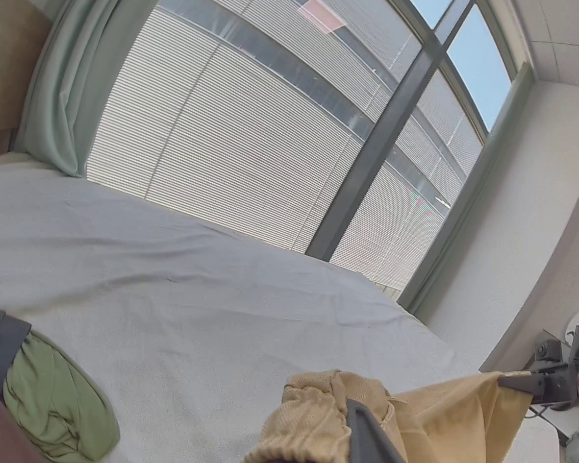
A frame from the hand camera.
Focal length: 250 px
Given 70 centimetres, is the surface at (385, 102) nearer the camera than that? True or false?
False

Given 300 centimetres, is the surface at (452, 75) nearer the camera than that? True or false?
True

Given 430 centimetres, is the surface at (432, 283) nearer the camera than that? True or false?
True

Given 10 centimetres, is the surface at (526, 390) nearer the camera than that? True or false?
False

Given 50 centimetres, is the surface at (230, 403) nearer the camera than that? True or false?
True

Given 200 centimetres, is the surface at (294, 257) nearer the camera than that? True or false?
True

